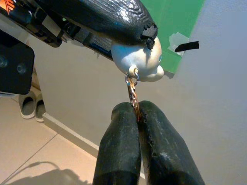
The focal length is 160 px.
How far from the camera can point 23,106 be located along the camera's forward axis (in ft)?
3.542

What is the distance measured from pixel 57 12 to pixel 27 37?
65 mm

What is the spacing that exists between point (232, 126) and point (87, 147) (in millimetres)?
712

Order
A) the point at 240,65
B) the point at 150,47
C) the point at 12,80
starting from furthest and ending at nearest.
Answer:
the point at 240,65 → the point at 12,80 → the point at 150,47

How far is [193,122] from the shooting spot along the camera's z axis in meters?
0.471

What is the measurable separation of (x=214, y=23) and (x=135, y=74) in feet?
1.079

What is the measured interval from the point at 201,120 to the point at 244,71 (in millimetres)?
175

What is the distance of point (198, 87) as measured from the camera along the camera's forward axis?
0.412 m

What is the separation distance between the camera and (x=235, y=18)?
0.308 metres

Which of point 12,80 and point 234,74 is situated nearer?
point 12,80

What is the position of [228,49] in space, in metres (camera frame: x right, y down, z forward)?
(0.230, -0.091, 0.339)

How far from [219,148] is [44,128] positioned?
95.3 centimetres

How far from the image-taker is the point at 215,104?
412 mm

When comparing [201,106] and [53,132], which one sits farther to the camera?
[53,132]

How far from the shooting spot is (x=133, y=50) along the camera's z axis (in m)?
0.088

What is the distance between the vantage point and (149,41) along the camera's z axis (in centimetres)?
8.4

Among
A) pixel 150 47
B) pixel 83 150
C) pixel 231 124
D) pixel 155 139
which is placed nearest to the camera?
pixel 155 139

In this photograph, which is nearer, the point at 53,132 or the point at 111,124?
the point at 111,124

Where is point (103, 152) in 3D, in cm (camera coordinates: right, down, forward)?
(-0.7, 2.4, 6.1)

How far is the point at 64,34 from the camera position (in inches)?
5.04

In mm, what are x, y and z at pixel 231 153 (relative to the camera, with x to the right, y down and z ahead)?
(320, 182, 458)

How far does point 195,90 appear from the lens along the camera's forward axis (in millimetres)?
420
